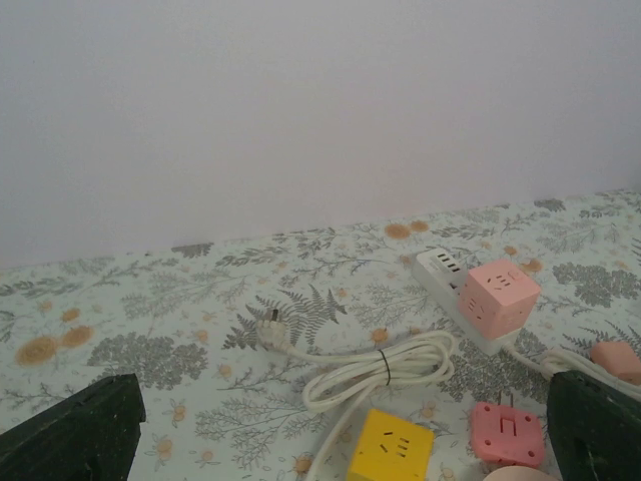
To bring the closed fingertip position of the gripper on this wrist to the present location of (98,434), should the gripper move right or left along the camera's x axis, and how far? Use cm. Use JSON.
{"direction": "left", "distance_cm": 4.5}

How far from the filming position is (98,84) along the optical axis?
0.470m

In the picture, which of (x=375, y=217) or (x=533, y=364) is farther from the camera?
(x=375, y=217)

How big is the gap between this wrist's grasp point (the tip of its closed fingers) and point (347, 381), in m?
0.371

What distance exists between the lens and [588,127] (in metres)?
0.683

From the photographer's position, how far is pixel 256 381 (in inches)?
18.40

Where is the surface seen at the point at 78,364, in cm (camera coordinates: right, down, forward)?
(-26.4, 13.5, 47.8)

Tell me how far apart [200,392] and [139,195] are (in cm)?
26.7

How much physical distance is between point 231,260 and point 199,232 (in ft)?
0.206

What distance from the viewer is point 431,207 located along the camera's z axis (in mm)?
710

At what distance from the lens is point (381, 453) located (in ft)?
1.155

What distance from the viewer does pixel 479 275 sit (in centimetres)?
47.5

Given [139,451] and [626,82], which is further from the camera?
[626,82]

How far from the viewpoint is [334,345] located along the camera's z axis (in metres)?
0.508

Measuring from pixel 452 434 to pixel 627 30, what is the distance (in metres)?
0.592

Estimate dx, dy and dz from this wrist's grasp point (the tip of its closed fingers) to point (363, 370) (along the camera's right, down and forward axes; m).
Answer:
(0.039, 0.098, 0.346)

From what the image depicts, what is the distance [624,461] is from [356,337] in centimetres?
45.5

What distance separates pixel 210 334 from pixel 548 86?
1.893 feet

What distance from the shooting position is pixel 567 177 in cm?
74.6

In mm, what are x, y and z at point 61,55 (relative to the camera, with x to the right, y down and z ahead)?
(-264, -188, 445)

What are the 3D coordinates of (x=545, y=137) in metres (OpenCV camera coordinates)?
(0.357, -0.163, 0.674)

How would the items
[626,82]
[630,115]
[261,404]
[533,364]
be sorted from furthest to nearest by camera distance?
1. [630,115]
2. [626,82]
3. [533,364]
4. [261,404]

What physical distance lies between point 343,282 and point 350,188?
144 millimetres

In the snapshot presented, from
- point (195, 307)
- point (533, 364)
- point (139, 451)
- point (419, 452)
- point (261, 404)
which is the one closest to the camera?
point (419, 452)

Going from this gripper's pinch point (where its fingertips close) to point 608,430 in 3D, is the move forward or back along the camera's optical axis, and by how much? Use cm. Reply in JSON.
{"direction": "back", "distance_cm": 2.3}

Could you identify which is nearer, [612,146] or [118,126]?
[118,126]

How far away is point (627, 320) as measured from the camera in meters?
0.550
